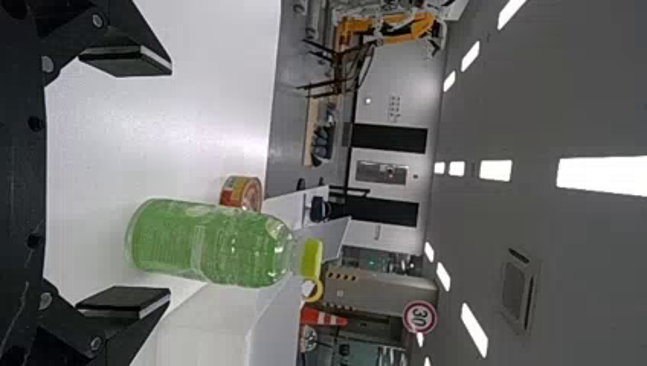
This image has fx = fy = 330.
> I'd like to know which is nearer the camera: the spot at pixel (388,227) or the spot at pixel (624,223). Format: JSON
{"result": "spot at pixel (624,223)"}
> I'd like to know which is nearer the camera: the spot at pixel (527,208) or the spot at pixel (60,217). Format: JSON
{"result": "spot at pixel (60,217)"}
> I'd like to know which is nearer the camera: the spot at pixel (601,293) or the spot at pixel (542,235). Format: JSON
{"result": "spot at pixel (601,293)"}
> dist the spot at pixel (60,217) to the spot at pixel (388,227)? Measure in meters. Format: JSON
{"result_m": 11.47}
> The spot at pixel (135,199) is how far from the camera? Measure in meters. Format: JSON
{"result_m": 0.27}
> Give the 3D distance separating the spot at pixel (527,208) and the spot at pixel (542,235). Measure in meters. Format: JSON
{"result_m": 0.50}
